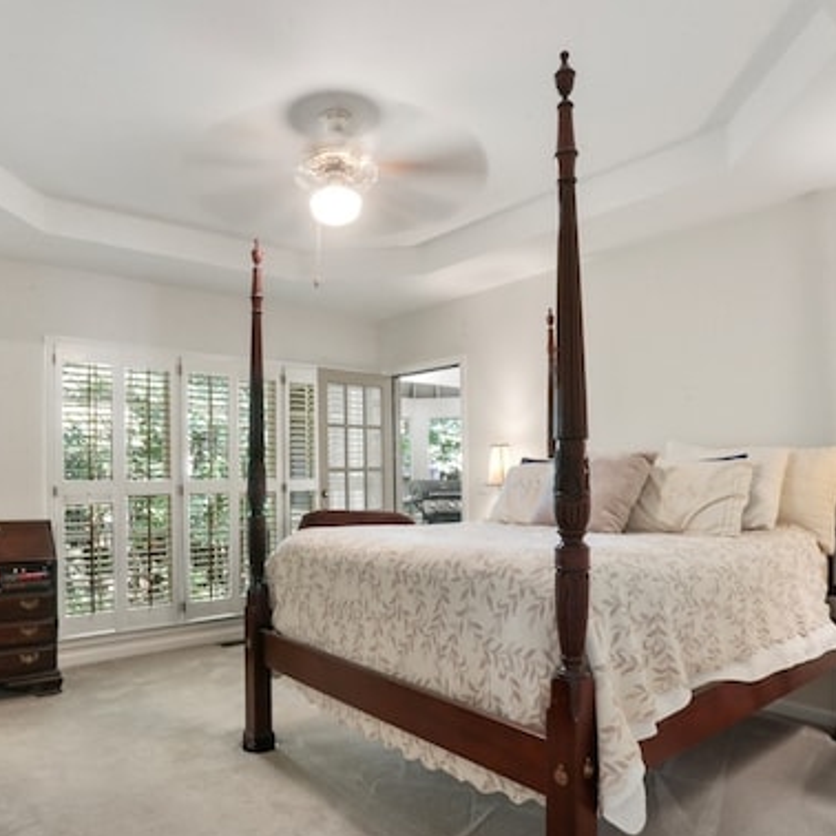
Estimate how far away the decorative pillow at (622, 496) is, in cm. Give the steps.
Opposite edges: (619, 454), (619, 533)
Actual size ≈ 34.9 cm
Apparent size = 533 − 454 = 79 px
Focal length ≈ 680 px
Depth = focal length × actual size ÷ apparent size = 680 × 34.9 ÷ 79 = 300.4 cm
